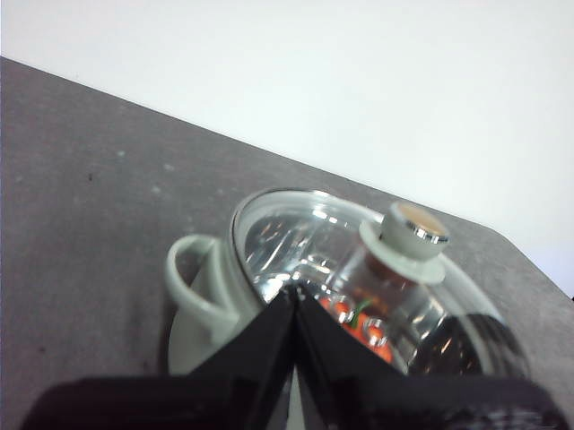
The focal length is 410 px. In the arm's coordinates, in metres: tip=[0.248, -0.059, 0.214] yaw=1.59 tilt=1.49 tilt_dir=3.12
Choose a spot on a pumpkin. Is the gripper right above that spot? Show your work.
Pumpkin: at (368, 327)
Spot straight below the gripper: below the image
Offset right in the image ~ 0.127 m
Offset up in the image ~ 0.164 m
Image right, in the arm's axes = (cos(yaw), sin(yaw)) = (cos(1.59), sin(1.59)) = (-0.019, 1.000)
Image up, in the arm's axes = (-sin(yaw), cos(yaw)) = (-1.000, -0.019)
Move = offset right * image right + offset up * image up = 0.127 * (-0.019, 1.000) + 0.164 * (-1.000, -0.019) = (-0.166, 0.124) m
Goal = tip + move = (0.248, -0.059) + (-0.166, 0.124) = (0.082, 0.065) m
Distance to move = sqrt((-0.166)**2 + 0.124**2) = 0.207 m
Lined up (within 0.02 m)? 0.207 >= 0.02, so no
